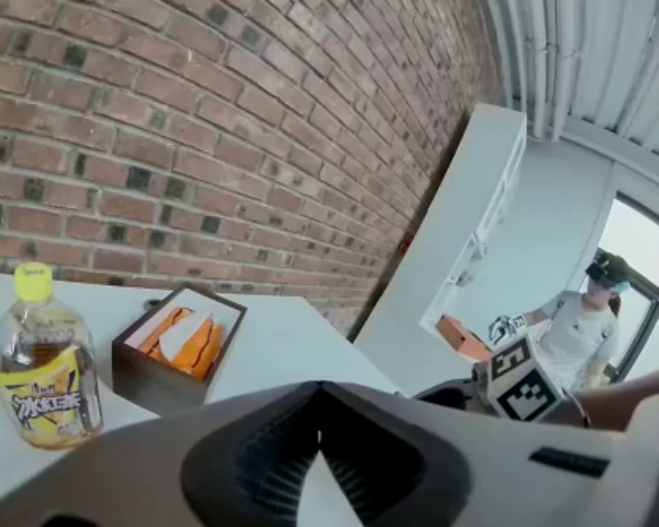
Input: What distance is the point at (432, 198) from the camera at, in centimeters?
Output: 127.4 cm
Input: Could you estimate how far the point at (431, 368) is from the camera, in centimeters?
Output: 106.0 cm
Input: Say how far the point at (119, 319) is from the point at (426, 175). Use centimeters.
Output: 127.7 cm
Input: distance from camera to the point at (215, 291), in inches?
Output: 24.2 in
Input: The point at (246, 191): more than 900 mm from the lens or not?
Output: nope
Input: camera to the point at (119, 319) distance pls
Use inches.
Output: 13.2 in
